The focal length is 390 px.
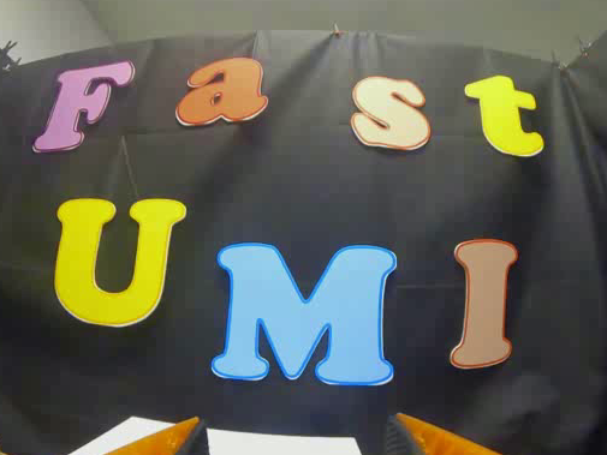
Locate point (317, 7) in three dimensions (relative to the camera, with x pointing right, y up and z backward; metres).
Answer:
(0.077, 1.377, -1.822)

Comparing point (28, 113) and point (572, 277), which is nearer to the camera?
point (572, 277)

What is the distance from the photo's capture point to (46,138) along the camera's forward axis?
0.840 metres

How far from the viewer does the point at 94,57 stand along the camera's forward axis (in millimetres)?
946

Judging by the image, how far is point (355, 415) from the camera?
2.112 feet

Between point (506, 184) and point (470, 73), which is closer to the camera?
point (506, 184)

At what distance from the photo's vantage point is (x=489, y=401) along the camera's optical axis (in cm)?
66.3

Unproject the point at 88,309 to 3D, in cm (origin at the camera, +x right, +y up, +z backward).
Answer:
(-43.9, -18.0, -70.0)

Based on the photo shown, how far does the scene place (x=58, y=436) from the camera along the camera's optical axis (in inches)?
24.55

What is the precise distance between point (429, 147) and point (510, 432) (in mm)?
735

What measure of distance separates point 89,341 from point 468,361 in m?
0.761

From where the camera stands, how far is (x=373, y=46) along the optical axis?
95.1 cm

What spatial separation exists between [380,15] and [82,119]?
66.50 inches

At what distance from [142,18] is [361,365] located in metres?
2.395

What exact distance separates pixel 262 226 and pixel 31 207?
0.564 metres

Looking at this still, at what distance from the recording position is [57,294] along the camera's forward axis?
27.79 inches

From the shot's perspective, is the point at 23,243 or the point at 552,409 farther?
the point at 23,243

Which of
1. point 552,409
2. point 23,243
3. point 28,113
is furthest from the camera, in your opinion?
point 28,113

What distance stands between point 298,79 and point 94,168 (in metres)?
0.536

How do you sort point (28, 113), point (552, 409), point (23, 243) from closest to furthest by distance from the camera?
point (552, 409), point (23, 243), point (28, 113)

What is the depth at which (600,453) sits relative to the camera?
548 millimetres

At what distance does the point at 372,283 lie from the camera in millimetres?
716

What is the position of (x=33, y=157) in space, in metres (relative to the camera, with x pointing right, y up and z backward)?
(-0.682, 0.224, -0.818)
